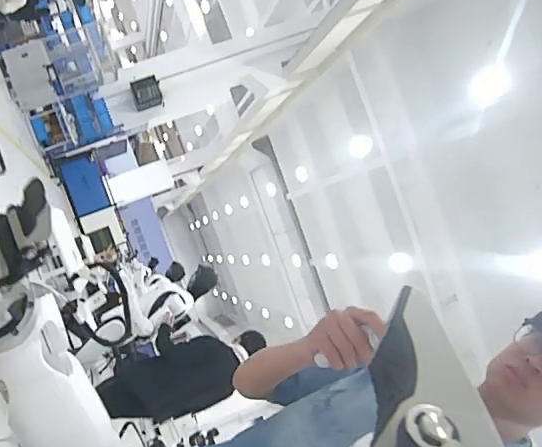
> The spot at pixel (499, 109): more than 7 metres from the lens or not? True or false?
false
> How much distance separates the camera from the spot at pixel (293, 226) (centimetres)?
802.9 centimetres from the camera.
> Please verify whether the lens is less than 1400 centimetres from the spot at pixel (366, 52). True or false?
true
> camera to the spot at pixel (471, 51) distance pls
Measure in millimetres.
4793 millimetres, roughly.
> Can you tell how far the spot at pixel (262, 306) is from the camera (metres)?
7.664 metres.
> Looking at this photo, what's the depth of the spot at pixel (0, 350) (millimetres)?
The depth is 359 millimetres.
